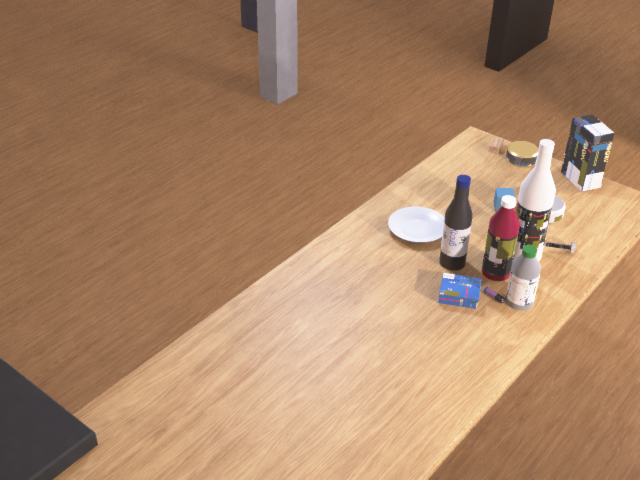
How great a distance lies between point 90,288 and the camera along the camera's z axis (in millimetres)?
3185

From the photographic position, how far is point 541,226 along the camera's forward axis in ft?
6.256

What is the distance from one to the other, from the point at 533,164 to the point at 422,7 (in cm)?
325.4

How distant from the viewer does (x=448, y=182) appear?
2.234 meters

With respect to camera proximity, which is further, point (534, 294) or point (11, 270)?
point (11, 270)

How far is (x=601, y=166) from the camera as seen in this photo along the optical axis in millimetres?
2178

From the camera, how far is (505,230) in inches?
72.30

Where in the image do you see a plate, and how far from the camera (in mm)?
[417,224], 2080 mm

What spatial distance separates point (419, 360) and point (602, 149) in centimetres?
80.6

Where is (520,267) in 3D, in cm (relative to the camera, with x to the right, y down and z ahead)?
(41.7, 5.7, 178.8)

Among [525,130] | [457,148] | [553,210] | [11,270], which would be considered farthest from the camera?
[525,130]

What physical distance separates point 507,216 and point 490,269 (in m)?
0.142

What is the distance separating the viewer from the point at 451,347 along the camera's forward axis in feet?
5.757

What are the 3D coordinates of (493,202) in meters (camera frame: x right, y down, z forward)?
(0.437, -0.094, 2.165)

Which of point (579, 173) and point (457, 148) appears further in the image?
point (457, 148)

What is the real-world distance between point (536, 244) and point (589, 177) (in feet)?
1.186

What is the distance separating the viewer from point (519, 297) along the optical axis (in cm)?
182.5

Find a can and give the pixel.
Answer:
(522, 153)

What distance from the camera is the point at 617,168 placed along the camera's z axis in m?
3.880
